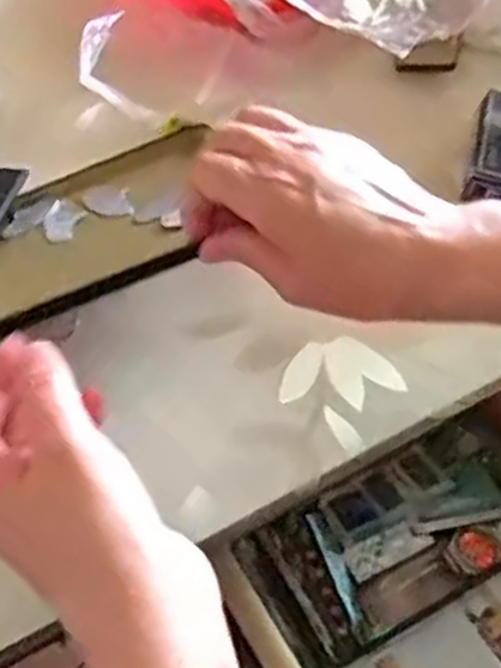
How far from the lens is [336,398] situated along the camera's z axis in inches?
18.32

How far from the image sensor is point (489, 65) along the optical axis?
60.5 centimetres

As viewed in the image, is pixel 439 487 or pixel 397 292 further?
pixel 439 487

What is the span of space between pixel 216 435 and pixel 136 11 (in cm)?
30.0

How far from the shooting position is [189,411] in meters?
0.471

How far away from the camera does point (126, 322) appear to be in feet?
1.588

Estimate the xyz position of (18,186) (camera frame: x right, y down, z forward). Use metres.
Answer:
(-0.132, -0.084, 0.495)

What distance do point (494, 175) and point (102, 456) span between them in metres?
0.320

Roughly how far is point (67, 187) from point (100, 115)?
0.082 metres

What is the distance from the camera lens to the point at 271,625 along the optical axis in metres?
0.589

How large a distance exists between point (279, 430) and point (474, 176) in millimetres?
186

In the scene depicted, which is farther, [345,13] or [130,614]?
[345,13]

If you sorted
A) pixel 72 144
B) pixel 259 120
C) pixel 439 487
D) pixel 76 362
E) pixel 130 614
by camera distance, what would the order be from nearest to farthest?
pixel 130 614, pixel 259 120, pixel 76 362, pixel 72 144, pixel 439 487

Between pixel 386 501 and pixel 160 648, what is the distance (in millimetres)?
428

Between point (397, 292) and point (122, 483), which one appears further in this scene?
point (397, 292)

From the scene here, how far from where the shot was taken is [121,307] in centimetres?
48.6

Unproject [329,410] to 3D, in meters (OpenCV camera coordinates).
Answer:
(0.039, 0.039, 0.458)

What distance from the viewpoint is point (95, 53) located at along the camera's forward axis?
0.548 meters

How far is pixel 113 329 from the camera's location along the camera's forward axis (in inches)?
18.98

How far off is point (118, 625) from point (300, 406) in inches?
8.47

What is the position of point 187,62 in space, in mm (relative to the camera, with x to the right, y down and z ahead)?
(-42, -177, 578)

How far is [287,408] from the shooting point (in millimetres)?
468

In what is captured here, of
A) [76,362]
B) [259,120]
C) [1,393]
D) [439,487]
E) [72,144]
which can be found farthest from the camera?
[439,487]
